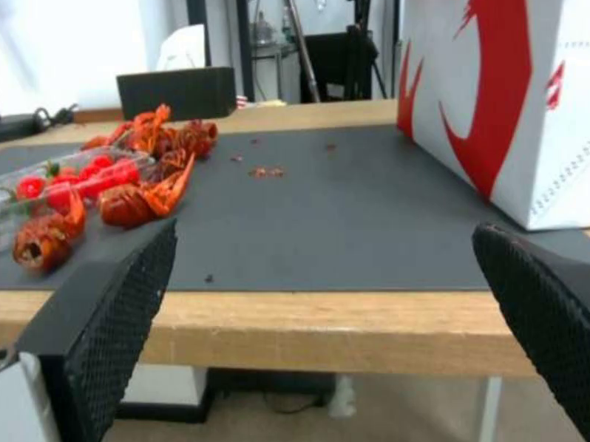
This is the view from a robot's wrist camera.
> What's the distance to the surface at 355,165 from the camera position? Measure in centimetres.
approx. 42.3cm
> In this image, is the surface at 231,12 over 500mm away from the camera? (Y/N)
Y
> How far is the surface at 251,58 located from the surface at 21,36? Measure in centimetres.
approx. 78.9cm
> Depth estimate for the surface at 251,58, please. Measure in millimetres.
approx. 1458mm
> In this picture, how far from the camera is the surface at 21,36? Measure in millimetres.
approx. 860mm
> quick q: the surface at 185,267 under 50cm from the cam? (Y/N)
Y
